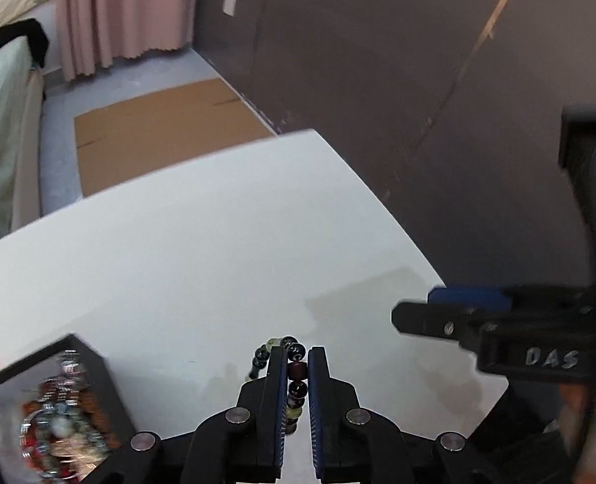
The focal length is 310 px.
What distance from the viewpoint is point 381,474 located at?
0.164 feet

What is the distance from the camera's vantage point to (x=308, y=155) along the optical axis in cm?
33.3

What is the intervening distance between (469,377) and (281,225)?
219 millimetres

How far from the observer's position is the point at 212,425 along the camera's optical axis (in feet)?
0.222

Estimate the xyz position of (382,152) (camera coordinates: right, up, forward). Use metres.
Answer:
(0.203, 0.222, 0.710)

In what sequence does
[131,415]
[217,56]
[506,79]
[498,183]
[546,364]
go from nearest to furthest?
[546,364] < [131,415] < [506,79] < [498,183] < [217,56]

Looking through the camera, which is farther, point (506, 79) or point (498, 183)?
point (498, 183)

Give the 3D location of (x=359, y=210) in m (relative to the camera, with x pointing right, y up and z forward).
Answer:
(0.061, 0.032, 0.302)

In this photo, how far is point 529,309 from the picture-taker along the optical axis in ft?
0.489

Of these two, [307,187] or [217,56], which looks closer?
[307,187]

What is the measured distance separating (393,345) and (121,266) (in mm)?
229

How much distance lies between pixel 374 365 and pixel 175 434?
0.154 m

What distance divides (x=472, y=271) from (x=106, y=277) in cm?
66.1

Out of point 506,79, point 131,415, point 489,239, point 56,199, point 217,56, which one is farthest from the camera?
point 217,56

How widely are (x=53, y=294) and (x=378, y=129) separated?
2.331 ft

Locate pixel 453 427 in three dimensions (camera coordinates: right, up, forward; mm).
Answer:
(130, -148, 194)

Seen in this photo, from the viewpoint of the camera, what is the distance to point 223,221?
0.862ft

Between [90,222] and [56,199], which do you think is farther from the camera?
[56,199]

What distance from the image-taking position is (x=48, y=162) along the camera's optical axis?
2.600 ft

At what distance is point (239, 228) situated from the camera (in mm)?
262

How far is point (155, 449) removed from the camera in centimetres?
5.6

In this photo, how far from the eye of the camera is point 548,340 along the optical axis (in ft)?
0.248

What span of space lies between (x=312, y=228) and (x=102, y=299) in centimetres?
18.9
